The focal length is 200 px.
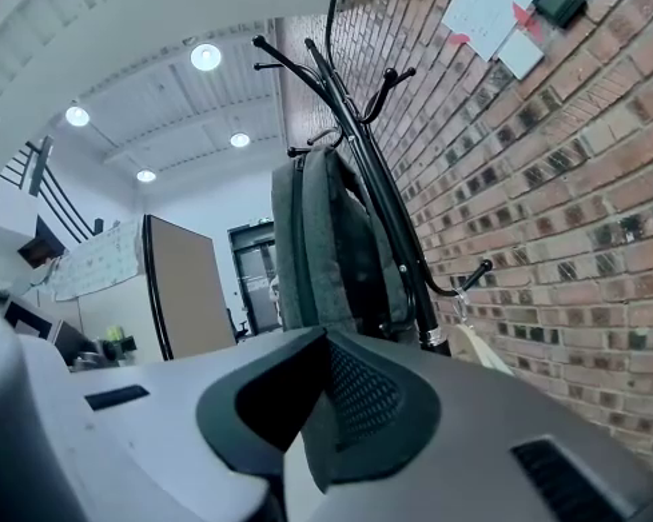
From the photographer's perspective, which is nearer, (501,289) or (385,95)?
(385,95)

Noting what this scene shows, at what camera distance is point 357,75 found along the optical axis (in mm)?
805

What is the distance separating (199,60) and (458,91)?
4347 mm

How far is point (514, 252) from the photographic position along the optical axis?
43.6 centimetres

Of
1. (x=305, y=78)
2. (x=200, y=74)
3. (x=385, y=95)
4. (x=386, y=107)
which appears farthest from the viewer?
(x=200, y=74)

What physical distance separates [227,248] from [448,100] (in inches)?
231.72

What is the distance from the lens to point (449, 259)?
2.369 ft

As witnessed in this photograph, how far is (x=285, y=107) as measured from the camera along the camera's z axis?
3564mm

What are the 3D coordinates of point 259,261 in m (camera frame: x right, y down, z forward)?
(-1.890, 0.026, 5.605)

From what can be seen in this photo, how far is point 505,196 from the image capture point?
40.9 cm

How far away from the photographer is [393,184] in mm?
313

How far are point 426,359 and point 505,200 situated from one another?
577 mm

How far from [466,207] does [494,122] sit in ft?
0.904

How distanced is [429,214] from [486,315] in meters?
0.443

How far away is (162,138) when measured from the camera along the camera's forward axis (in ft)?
12.813

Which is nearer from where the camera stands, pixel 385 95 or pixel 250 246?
pixel 385 95

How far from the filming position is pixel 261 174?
558.6 cm

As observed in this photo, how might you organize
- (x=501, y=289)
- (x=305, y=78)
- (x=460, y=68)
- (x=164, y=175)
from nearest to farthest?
(x=305, y=78) < (x=460, y=68) < (x=501, y=289) < (x=164, y=175)

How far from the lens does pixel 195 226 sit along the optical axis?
5.230 m

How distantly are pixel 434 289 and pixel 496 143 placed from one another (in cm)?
43.1

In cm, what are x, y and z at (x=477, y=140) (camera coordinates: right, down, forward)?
(42.3, -31.9, 41.7)

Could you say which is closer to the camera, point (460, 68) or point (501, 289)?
point (460, 68)

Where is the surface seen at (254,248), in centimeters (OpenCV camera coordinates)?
(-205.9, -31.3, 559.8)
